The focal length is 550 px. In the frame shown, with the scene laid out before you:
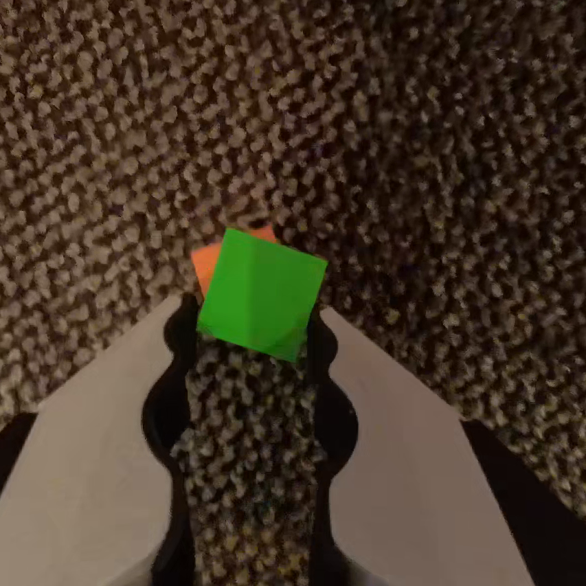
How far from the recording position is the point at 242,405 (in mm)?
185

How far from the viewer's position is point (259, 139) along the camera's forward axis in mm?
196

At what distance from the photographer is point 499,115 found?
0.204 metres

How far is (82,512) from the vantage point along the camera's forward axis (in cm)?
7.2

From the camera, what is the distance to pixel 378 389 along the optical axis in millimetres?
102

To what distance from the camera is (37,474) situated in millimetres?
78

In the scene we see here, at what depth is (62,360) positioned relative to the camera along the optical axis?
18.2 centimetres

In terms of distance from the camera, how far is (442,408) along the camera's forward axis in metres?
0.097
